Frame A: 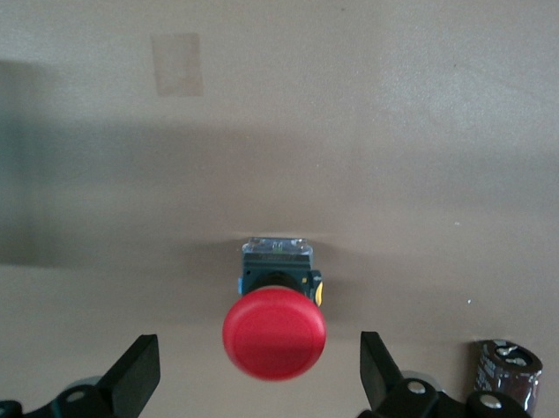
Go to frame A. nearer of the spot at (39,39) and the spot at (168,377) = the spot at (39,39)
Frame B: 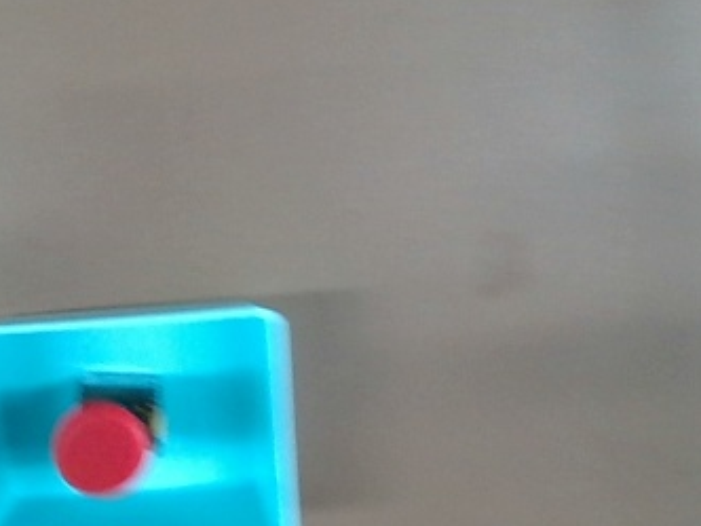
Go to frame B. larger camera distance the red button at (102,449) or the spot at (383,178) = the spot at (383,178)
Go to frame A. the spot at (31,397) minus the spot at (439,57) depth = 49 millimeters
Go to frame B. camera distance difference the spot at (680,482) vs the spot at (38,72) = 69 millimeters
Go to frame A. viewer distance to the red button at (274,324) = 122 millimeters
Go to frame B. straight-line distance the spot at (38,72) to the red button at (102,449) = 176 millimeters
